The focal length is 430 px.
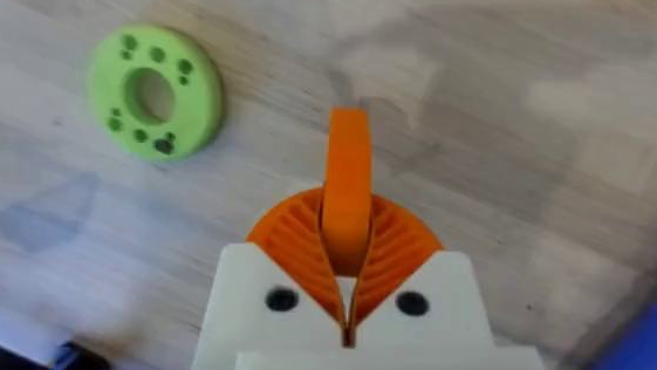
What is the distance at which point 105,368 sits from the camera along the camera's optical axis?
0.386 metres

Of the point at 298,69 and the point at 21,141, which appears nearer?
the point at 298,69

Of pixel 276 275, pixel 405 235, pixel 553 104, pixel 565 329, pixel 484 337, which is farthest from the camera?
pixel 565 329

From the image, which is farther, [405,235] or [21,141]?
[21,141]

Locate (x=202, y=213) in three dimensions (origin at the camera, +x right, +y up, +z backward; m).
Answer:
(-0.098, -0.022, -0.333)

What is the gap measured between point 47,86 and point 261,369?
30.8 centimetres

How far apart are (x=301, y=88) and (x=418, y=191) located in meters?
0.109

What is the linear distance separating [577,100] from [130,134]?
300mm

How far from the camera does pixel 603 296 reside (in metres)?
0.308

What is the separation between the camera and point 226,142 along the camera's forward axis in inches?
12.32

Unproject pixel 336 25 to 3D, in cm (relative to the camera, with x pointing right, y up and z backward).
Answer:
(0.5, 10.3, -27.8)

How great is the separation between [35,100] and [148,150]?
0.102 metres

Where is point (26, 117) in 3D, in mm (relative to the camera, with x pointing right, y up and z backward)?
(-229, 51, -328)

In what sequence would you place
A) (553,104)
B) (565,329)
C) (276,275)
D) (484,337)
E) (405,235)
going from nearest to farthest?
(484,337) < (276,275) < (405,235) < (553,104) < (565,329)

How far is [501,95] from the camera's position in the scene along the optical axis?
10.95 inches

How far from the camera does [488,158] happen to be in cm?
29.1

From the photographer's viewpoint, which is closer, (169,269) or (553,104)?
(553,104)

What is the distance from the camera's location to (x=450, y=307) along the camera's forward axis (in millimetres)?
137

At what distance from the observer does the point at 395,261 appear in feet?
0.531

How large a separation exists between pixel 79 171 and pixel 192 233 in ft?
0.329

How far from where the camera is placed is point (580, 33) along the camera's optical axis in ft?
0.856

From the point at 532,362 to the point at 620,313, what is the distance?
0.259m

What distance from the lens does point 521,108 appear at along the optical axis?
0.915ft
